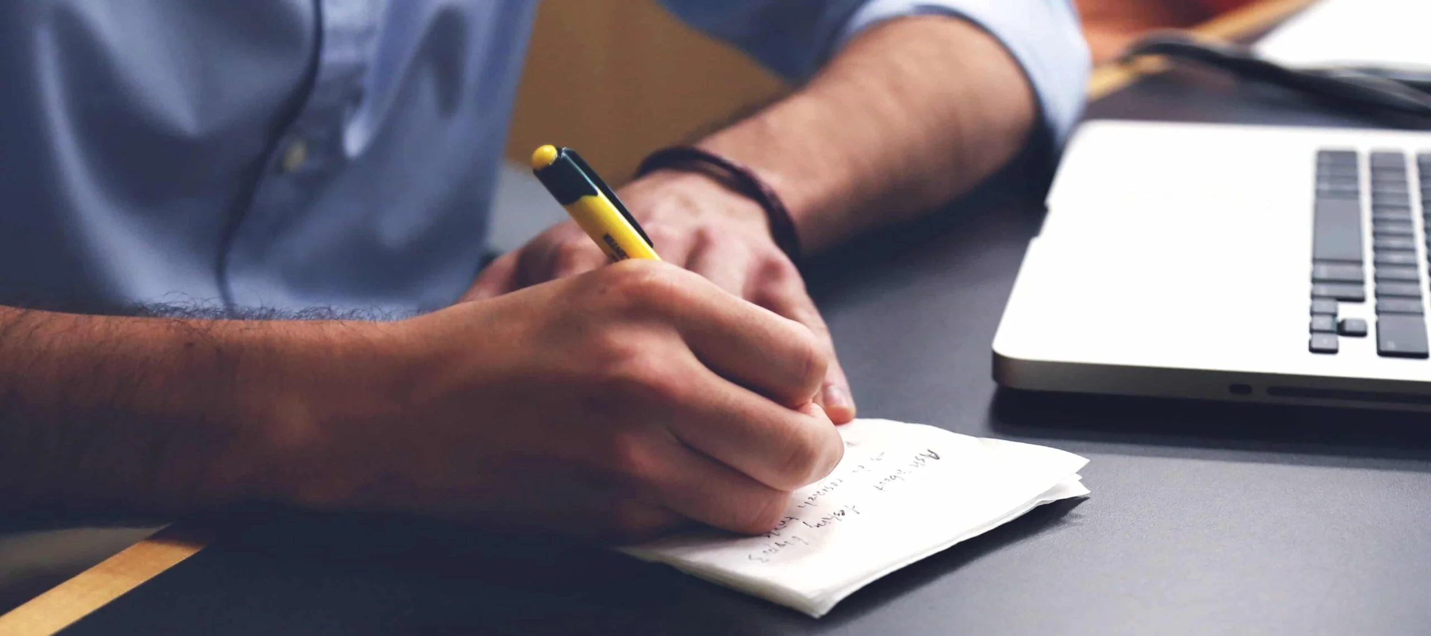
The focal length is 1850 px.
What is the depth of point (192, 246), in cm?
82.2
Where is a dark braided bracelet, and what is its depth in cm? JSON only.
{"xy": [734, 183], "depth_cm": 80.5}
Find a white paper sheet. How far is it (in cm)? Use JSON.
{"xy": [876, 513], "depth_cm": 57.1}
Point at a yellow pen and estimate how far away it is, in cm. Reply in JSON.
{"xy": [591, 203], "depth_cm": 58.9}
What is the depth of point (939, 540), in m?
0.554
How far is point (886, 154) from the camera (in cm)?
85.7
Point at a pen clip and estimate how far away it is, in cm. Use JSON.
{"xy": [607, 193], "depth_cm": 59.2}
